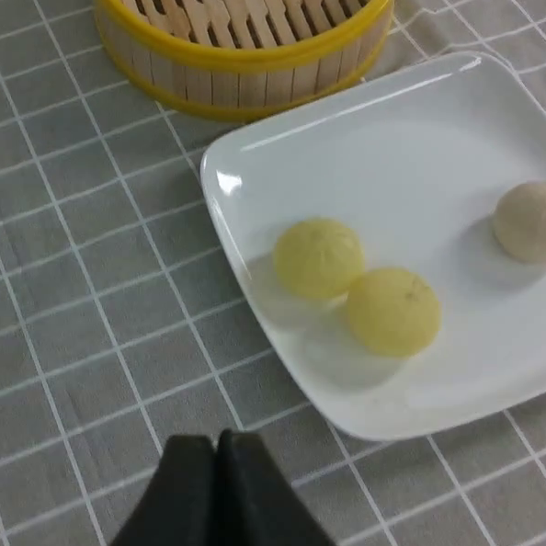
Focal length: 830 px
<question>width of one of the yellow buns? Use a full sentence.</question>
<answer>Measured across, one of the yellow buns comes to 0.051 m.</answer>
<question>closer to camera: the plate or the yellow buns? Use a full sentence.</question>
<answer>Of the two, the plate and the yellow buns, the one nearest the camera is the yellow buns.</answer>
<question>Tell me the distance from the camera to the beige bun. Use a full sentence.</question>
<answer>The z-distance from the camera to the beige bun is 0.484 m.</answer>
